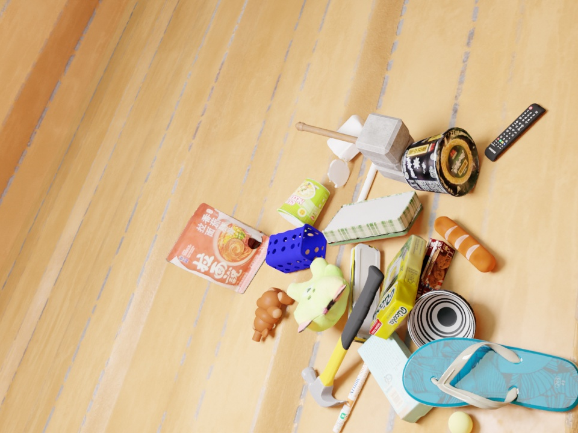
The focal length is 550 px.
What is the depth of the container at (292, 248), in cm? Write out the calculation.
Opposite edges: (267, 249), (325, 249)
Physical span ≈ 13.8 cm
Span in the image = 325 − 267 = 58 px
Depth = focal length × physical span ÷ span in the image = 550 × 13.8 ÷ 58 = 130.9 cm
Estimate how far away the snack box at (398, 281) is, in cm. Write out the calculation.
Opposite edges: (413, 235), (386, 339)
Physical span ≈ 20.3 cm
Span in the image = √((413 − 386)² + (339 − 235)²) = 107 px
Depth = focal length × physical span ÷ span in the image = 550 × 20.3 ÷ 107 = 104.3 cm
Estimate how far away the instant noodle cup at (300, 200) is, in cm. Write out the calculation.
Opposite edges: (323, 185), (290, 223)
Physical span ≈ 12.1 cm
Span in the image = √((323 − 290)² + (223 − 185)²) = 50 px
Depth = focal length × physical span ÷ span in the image = 550 × 12.1 ÷ 50 = 133.1 cm
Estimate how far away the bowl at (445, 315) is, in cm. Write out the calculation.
Opposite edges: (407, 321), (476, 321)
Physical span ≈ 12.4 cm
Span in the image = 476 − 407 = 69 px
Depth = focal length × physical span ÷ span in the image = 550 × 12.4 ÷ 69 = 98.8 cm
